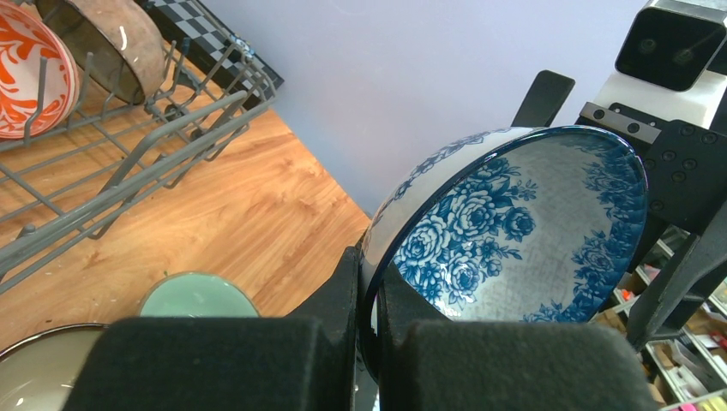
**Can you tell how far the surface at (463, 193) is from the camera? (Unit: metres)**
Somewhere near 0.159 metres.

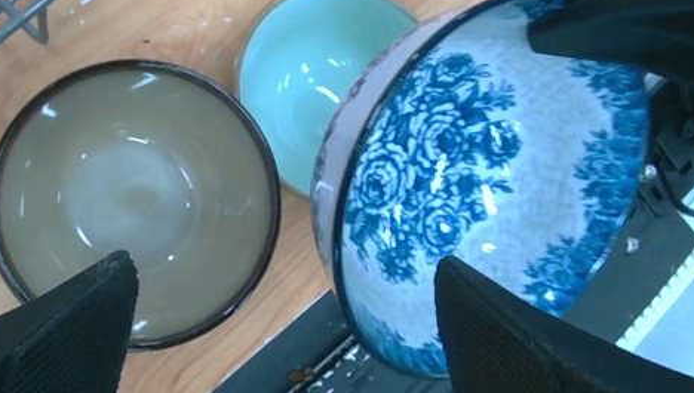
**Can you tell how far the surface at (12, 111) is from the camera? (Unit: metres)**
Somewhere near 0.315 metres.

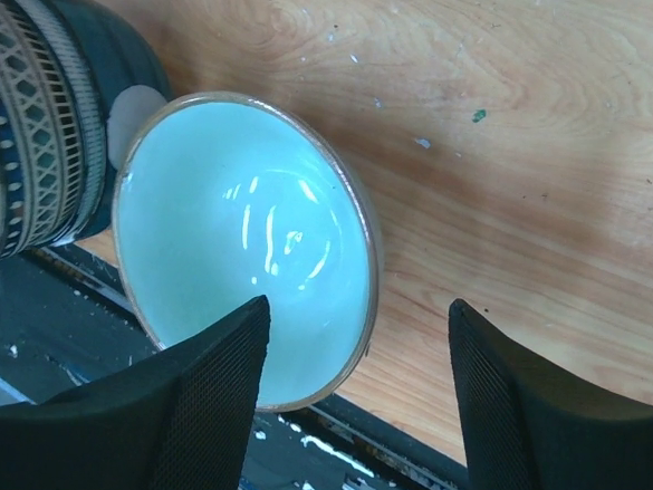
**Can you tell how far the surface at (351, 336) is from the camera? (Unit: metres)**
Somewhere near 0.166 metres.

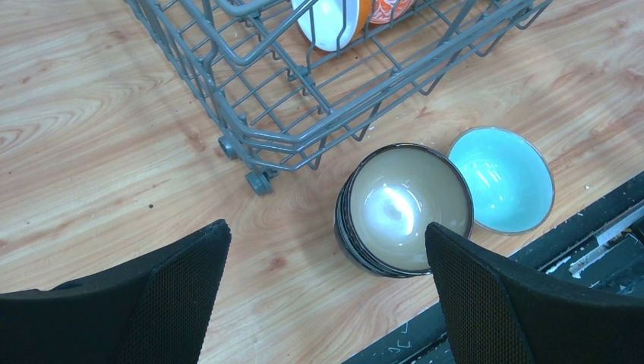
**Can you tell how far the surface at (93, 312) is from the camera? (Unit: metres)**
Somewhere near 0.064 metres.

